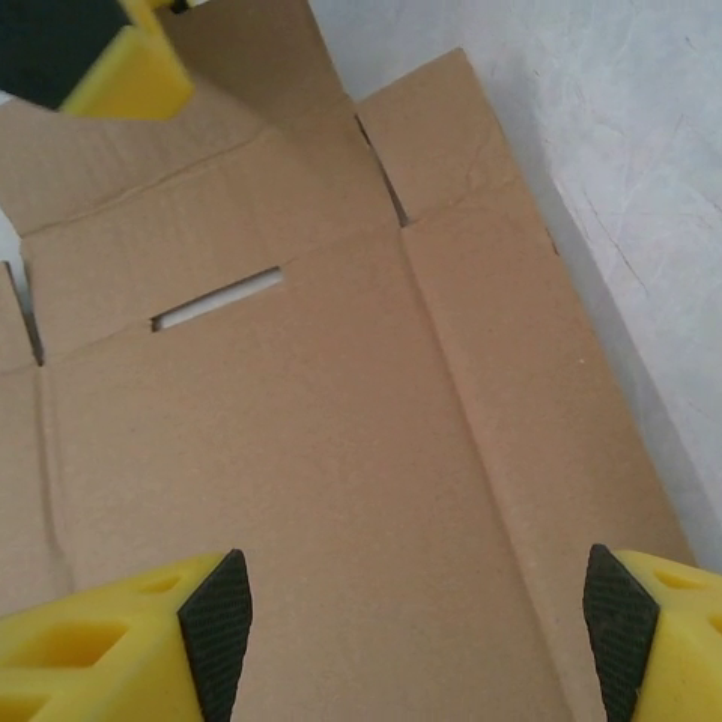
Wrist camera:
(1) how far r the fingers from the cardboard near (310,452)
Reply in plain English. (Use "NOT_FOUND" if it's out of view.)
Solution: The fingertips are 12.4 centimeters from the cardboard near (310,452).
